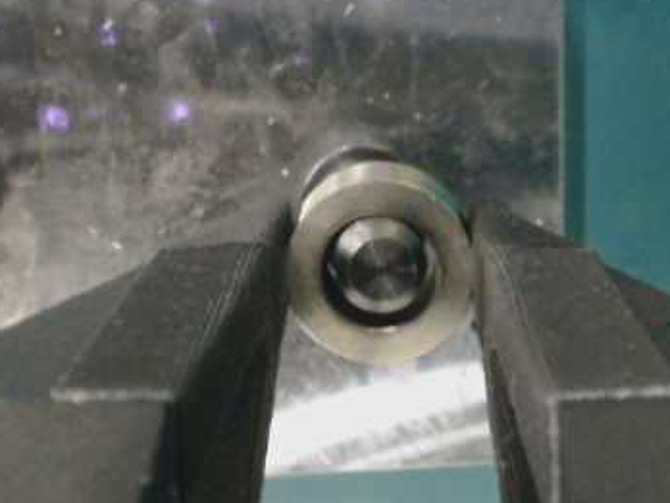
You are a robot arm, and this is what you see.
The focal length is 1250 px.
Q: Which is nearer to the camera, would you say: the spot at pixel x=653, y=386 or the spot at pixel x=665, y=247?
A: spot at pixel x=653, y=386
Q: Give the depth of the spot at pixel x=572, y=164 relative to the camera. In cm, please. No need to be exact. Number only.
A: 24
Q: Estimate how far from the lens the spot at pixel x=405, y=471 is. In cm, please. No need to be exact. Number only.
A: 25
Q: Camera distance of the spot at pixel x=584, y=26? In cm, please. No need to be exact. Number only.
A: 23
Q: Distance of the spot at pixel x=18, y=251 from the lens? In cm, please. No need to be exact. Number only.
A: 21
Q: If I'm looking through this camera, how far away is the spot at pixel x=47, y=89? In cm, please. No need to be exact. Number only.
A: 21
